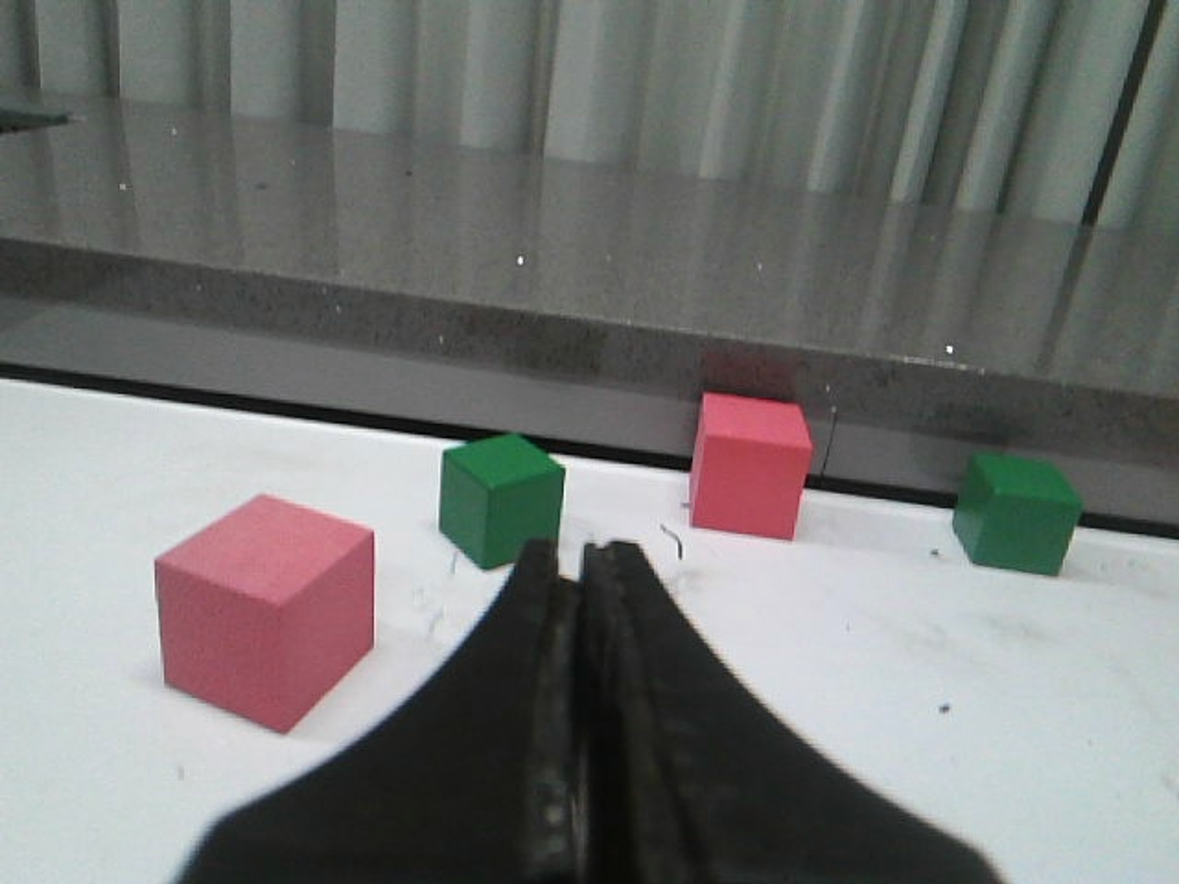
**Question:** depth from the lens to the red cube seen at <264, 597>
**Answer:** Its depth is about 33.0 centimeters.

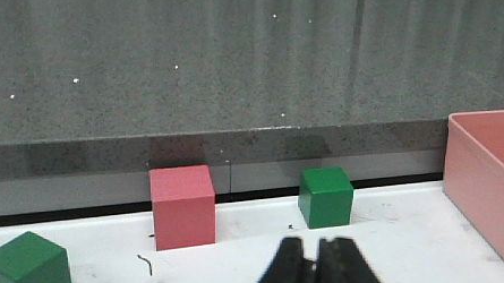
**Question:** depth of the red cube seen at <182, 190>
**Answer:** Its depth is about 55.3 centimeters.

